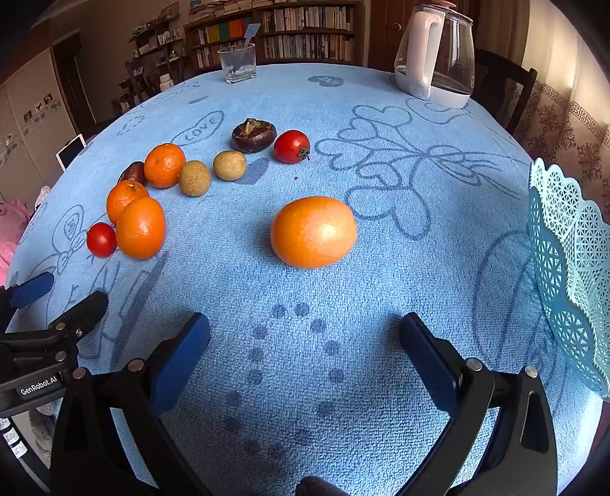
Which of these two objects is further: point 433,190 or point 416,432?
point 433,190

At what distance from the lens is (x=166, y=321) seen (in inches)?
4.28

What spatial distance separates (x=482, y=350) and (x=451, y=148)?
206mm

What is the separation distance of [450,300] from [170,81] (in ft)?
7.057

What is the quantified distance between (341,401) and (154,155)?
8.44 inches

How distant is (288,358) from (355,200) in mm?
109

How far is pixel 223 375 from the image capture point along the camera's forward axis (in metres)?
0.092

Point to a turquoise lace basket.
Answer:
(572, 275)

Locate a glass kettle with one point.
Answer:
[437, 57]

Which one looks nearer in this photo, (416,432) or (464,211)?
(416,432)

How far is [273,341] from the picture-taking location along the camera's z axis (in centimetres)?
10.4

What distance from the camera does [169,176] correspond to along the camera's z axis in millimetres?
165

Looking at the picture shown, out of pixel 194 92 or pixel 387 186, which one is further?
pixel 194 92

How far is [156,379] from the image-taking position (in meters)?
0.055

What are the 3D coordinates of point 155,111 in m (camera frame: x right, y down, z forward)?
(-0.262, -0.247, 0.302)

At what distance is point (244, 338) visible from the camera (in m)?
0.105

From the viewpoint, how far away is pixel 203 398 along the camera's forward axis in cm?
8.5

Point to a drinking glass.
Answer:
[237,64]

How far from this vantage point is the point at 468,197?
0.517ft

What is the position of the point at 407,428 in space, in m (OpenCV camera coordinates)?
(0.046, 0.079, 0.073)
